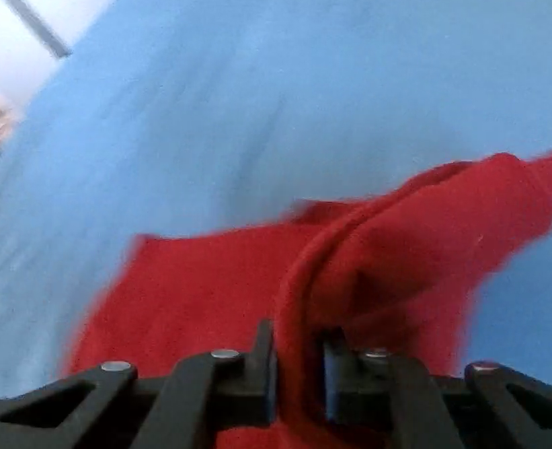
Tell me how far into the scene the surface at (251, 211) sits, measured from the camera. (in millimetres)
approx. 427 millimetres
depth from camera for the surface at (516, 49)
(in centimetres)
approx. 39.2 centimetres
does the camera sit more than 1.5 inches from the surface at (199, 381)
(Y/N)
Y
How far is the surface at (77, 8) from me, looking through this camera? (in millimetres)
approx. 1083 millimetres
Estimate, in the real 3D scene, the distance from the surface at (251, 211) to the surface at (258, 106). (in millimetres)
approx. 149 millimetres
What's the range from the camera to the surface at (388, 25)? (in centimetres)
approx. 50.2 centimetres
